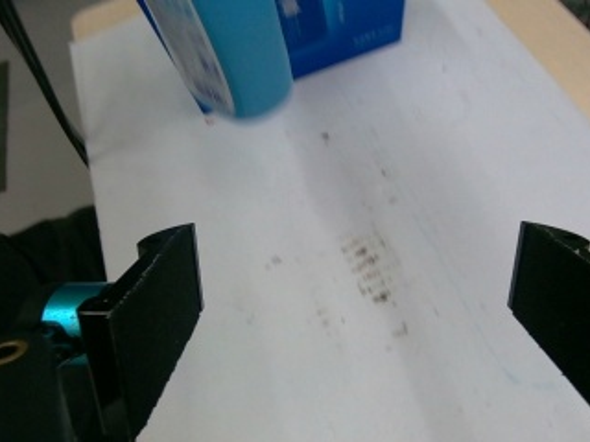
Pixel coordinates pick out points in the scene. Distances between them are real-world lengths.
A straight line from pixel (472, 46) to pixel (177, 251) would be 47.1 centimeters long.
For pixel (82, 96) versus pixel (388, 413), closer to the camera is pixel (388, 413).
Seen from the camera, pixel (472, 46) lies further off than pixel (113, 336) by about 38.1 centimeters.
